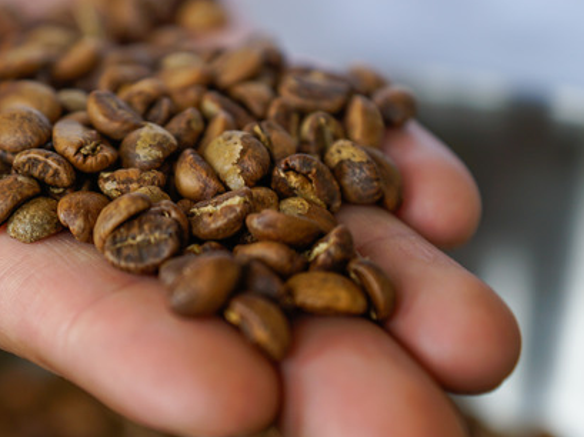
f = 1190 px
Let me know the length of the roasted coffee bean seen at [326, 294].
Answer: 11 millimeters.
